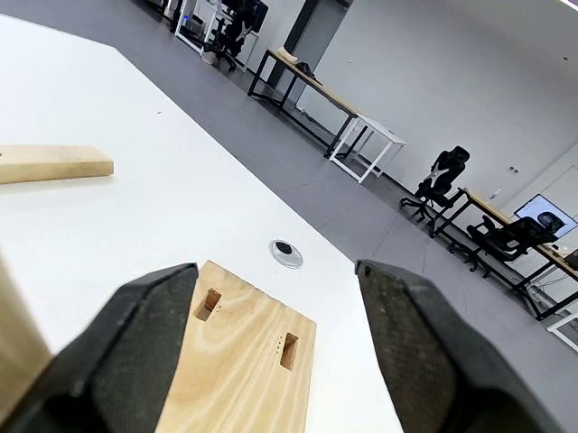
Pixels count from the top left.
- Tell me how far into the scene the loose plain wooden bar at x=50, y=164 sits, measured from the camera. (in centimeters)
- ~25.2 centimeters.
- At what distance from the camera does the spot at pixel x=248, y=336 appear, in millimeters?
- ~203 millimeters.
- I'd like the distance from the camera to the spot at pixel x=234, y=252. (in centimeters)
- ~32.0 centimeters.
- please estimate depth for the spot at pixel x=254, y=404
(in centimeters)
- ~17.1 centimeters.
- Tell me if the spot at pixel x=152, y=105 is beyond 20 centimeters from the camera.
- Yes.
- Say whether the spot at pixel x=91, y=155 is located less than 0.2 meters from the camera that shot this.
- No.
